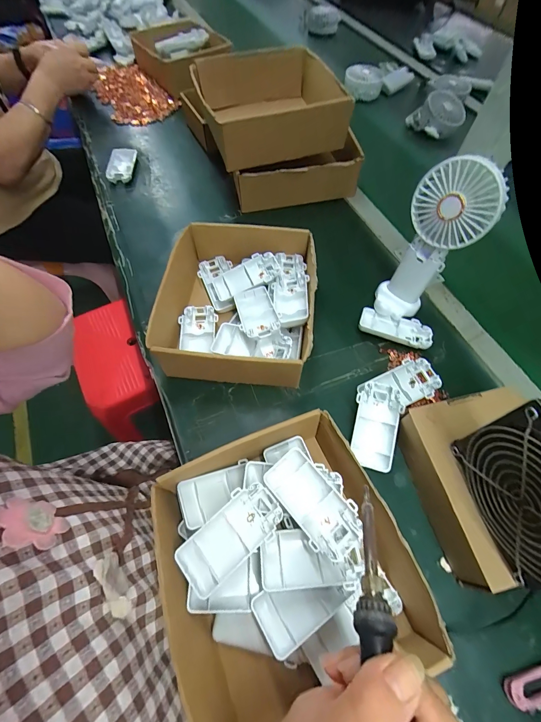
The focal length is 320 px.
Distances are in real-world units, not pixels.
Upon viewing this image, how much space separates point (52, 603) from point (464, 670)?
0.334 m

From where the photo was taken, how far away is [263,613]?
259 millimetres

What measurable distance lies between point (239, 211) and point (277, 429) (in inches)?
16.16

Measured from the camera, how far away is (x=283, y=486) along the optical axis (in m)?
0.298

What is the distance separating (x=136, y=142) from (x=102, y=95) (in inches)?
8.87

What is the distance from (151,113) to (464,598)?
97.4 centimetres

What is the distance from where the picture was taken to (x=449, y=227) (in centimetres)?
34.7

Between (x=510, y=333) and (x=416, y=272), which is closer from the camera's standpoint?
(x=416, y=272)

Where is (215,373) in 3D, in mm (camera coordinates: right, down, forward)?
(-66, 15, 381)

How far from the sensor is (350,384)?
40.4cm

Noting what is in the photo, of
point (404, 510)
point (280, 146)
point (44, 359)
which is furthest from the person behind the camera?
point (280, 146)

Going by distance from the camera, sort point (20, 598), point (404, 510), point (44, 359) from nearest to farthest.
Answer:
point (20, 598) → point (44, 359) → point (404, 510)

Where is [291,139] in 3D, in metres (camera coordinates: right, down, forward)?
(0.033, -0.349, 0.497)

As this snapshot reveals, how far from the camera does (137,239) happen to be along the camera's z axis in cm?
54.4

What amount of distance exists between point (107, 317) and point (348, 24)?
111.3cm

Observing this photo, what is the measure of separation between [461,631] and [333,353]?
0.304 meters

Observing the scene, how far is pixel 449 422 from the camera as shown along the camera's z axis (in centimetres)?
32.9

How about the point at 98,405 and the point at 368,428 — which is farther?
the point at 98,405

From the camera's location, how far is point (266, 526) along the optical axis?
0.946ft

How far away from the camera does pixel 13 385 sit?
0.260 meters

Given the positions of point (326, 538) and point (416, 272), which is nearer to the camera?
point (326, 538)

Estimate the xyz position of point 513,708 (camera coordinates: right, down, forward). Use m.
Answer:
(0.202, 0.289, 0.263)

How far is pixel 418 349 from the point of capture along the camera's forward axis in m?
0.413
